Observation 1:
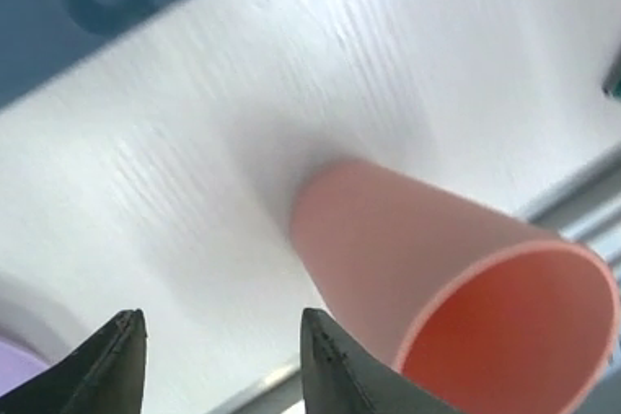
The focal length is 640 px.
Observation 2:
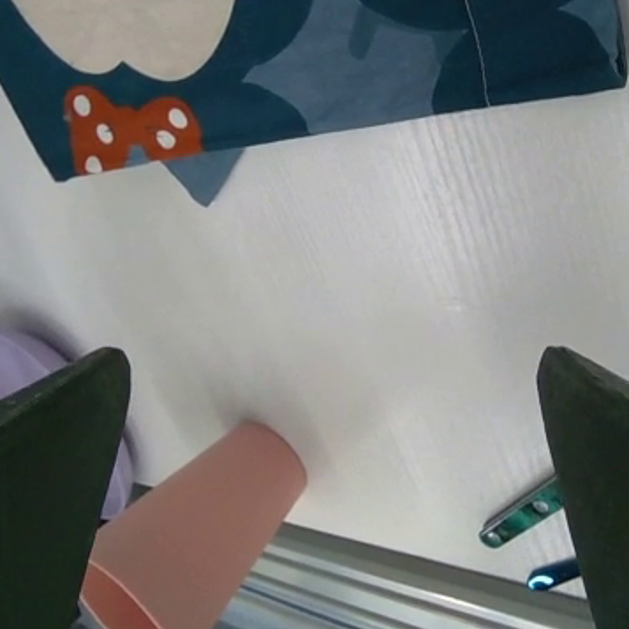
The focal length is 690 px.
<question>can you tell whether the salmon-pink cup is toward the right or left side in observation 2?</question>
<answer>Left</answer>
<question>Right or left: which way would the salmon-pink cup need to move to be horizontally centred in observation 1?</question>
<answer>Left</answer>
